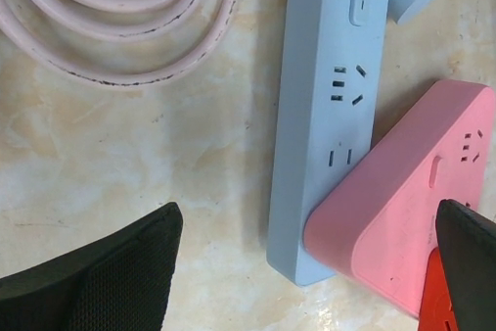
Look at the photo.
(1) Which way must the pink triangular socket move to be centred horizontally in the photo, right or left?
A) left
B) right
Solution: A
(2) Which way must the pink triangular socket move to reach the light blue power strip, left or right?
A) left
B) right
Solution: A
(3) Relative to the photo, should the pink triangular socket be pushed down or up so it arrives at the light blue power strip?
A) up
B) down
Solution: A
